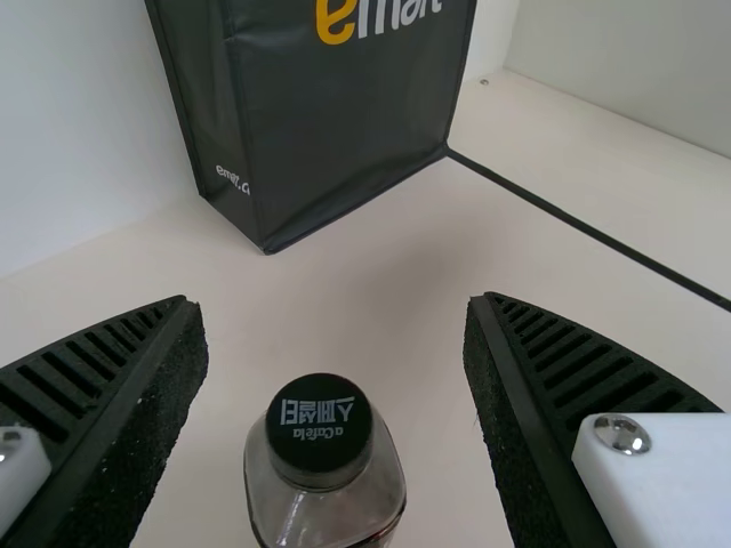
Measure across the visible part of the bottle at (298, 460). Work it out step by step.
Actual size ≈ 6.5 cm
Endpoints: (244, 460), (399, 460)
Apparent size = 399 − 244 = 155 px
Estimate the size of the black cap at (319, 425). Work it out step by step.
Actual size ≈ 3.9 cm
Endpoints: (319, 373), (319, 488)
Apparent size = 488 − 373 = 115 px
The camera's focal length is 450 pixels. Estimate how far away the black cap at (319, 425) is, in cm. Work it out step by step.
Distance from the camera = focal length × actual size ÷ apparent size = 450 × 3.9 ÷ 115 = 15.3 cm
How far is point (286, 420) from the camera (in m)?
0.157
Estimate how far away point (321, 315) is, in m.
0.398
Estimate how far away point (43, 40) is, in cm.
33.4
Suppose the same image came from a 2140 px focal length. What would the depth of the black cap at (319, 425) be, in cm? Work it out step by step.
Distance from the camera = focal length × actual size ÷ apparent size = 2140 × 3.9 ÷ 115 = 72.6 cm
